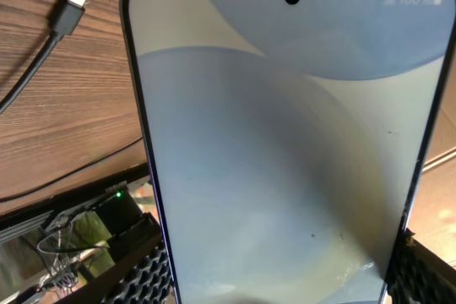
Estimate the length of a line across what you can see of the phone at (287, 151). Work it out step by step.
Actual span ≈ 7.4 cm
Edge pixels: (147, 151), (426, 151)
Span in the image = 426 - 147 = 279 px
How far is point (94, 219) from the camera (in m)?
0.461
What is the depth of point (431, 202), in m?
0.831
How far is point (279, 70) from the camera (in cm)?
6.4
